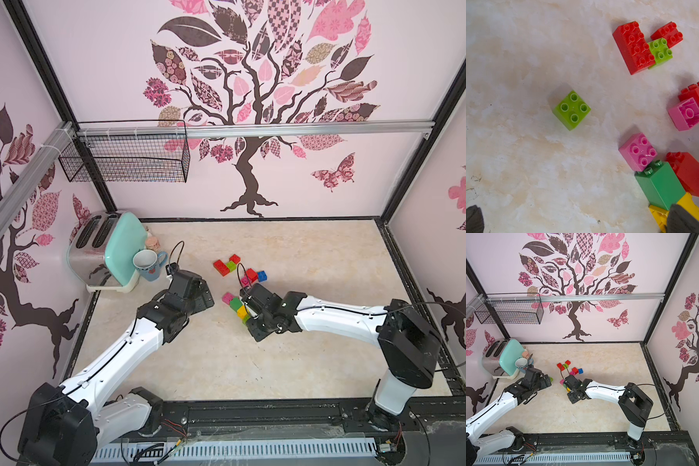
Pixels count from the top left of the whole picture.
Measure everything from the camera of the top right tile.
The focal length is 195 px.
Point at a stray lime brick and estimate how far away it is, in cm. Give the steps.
Location: (571, 110)
Opposite edges: (561, 121), (582, 99)
Size in the image = sqrt((582 - 561)^2 + (121 - 99)^2) = 30 px
Actual size ≈ 3.4 cm
Distance = focal length * actual size / size in the image = 195 * 3.4 / 30 = 22.1 cm
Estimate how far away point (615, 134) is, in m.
0.252
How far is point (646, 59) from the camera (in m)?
0.265
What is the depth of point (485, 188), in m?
0.202
